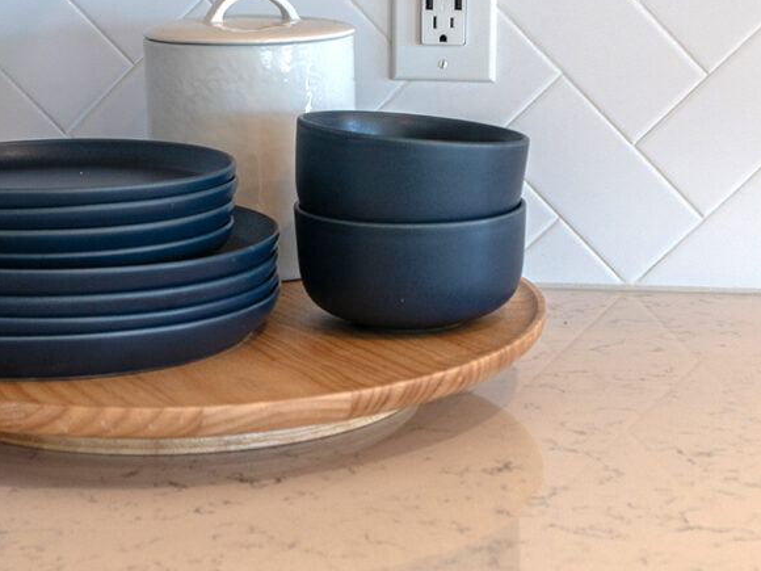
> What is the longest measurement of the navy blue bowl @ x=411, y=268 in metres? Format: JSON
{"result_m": 0.14}
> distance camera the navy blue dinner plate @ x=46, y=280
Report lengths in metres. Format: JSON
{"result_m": 1.12}
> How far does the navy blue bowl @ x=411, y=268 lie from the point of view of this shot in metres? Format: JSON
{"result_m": 1.21}
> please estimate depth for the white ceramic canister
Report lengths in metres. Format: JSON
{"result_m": 1.32}
